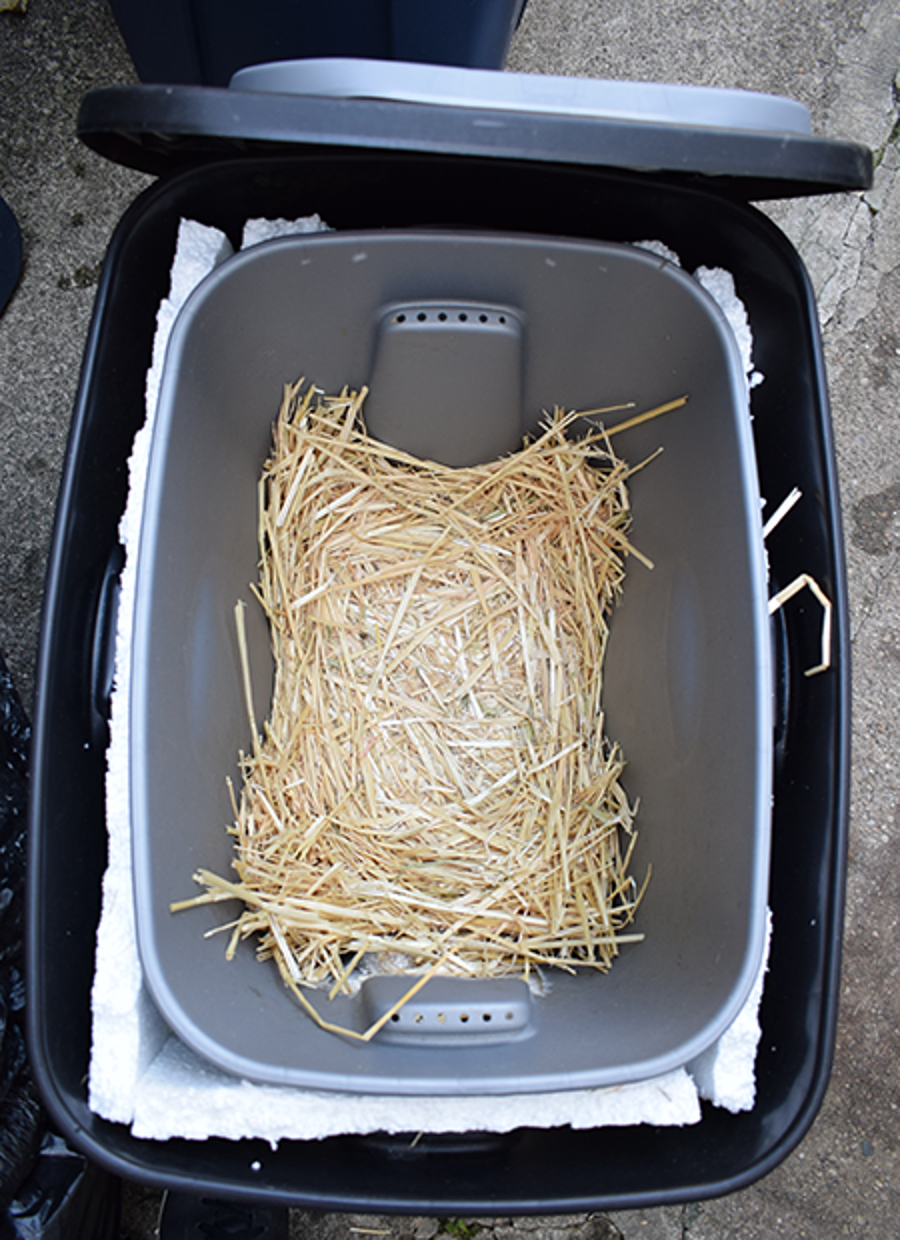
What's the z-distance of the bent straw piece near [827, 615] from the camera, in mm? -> 718 mm
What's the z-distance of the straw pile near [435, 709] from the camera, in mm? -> 856 mm
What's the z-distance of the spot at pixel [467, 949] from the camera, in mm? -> 789 mm
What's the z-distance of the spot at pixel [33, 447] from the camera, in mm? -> 1028 mm
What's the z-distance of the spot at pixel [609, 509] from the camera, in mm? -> 873 mm
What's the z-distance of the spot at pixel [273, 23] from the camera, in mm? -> 829 mm
